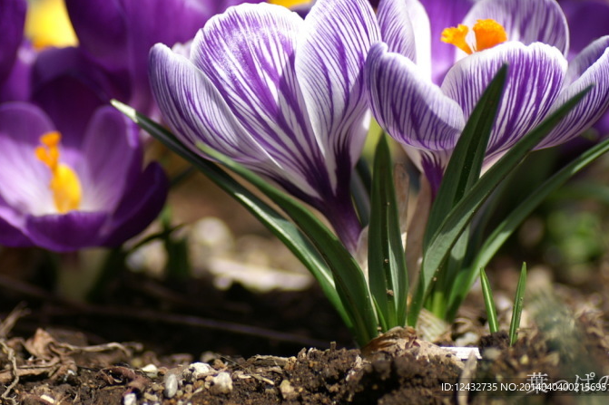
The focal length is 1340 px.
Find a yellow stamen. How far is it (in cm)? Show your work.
Pixel: (59, 174)
Edge pixels: (44, 134), (72, 210)
Size in pixels = sqrt((72 - 44)**2 + (210 - 134)**2) = 81 px
Real size ~ 1.7 cm
Distance from the camera = focal length * real size / size in pixels = 1340 * 1.7 / 81 = 28.1 cm
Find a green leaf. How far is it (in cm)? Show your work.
Pixel: (251, 207)
Edge pixels: (112, 101), (349, 320)
Size in pixels = sqrt((349 - 112)**2 + (320 - 101)**2) = 323 px
Real size ~ 6.4 cm
Distance from the camera = focal length * real size / size in pixels = 1340 * 6.4 / 323 = 26.6 cm
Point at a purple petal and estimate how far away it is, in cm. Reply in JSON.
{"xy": [338, 69], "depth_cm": 25.1}
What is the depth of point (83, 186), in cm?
29.6
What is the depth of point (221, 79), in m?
0.25
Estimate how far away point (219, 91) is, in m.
0.25
